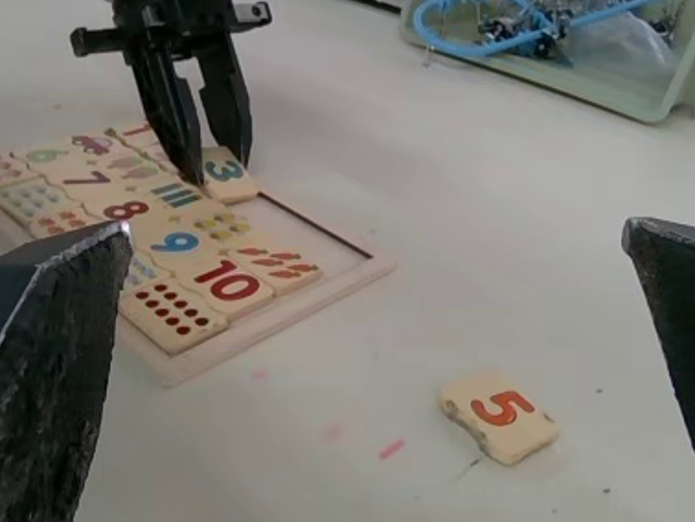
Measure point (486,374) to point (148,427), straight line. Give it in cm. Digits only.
12.1
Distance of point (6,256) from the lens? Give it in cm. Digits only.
7.9
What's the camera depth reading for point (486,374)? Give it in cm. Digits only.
27.0
